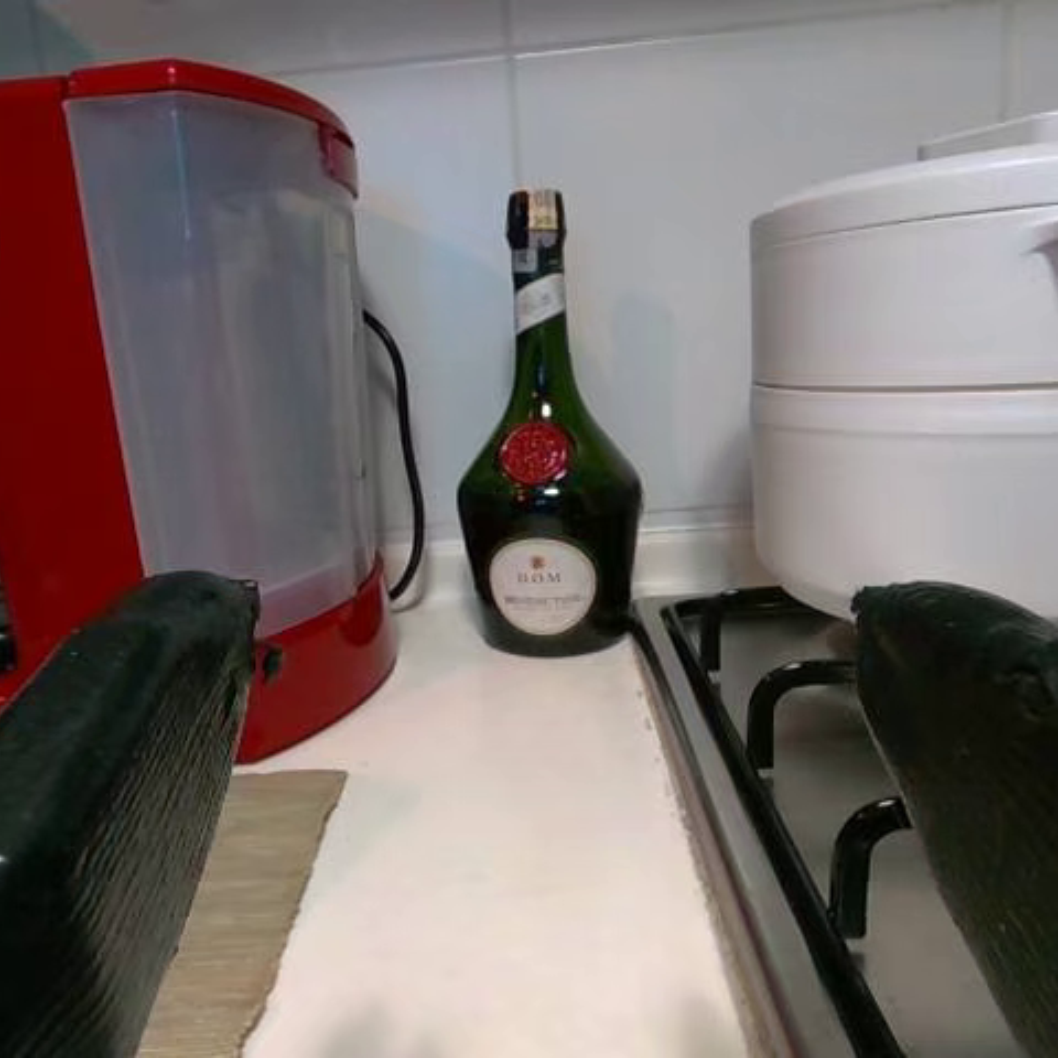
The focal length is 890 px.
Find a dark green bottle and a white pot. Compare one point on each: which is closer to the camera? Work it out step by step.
Dark green bottle: at (543, 474), depth ≈ 46.3 cm
White pot: at (990, 373), depth ≈ 30.4 cm
Compare the depths: 30.4 < 46.3
Closer: white pot
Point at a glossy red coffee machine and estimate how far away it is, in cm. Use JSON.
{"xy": [100, 373], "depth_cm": 34.8}
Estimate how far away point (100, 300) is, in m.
0.34
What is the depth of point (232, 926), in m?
0.27
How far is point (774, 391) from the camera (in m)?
0.38
